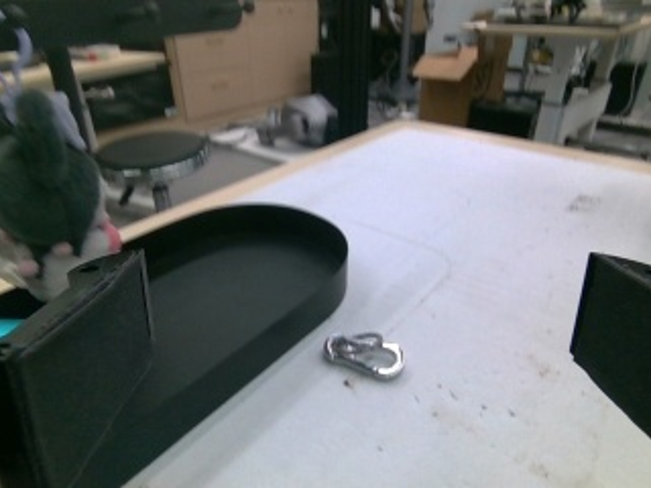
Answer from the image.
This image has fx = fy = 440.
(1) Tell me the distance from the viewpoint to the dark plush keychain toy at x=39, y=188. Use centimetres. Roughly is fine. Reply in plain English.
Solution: The distance from the camera to the dark plush keychain toy at x=39, y=188 is 22 centimetres.
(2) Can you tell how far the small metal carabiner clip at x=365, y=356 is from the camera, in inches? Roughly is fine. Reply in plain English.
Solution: The small metal carabiner clip at x=365, y=356 is at a depth of 10 inches.
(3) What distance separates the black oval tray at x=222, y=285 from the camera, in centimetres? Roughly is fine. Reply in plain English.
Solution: The estimated depth of the black oval tray at x=222, y=285 from the camera is 33 centimetres.
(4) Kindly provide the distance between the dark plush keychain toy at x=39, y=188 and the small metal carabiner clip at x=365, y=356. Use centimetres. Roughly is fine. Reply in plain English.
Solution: The estimated distance from the small metal carabiner clip at x=365, y=356 to the dark plush keychain toy at x=39, y=188 is 20 centimetres.
